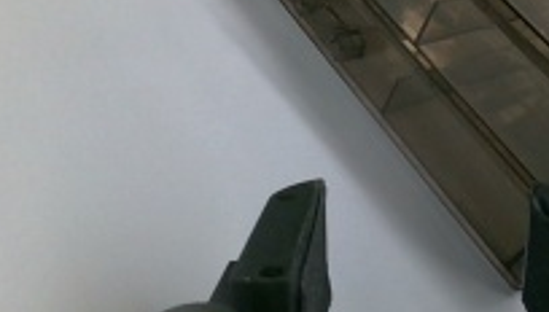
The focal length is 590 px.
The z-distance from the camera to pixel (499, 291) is 18.0 cm.
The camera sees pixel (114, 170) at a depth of 18.7 cm.
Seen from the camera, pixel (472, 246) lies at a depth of 19.0 cm.
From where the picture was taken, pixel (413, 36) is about 19.1 cm away.
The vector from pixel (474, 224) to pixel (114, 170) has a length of 11.6 cm.
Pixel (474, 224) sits 18.8 cm from the camera.
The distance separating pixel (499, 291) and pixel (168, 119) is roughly 12.3 cm.
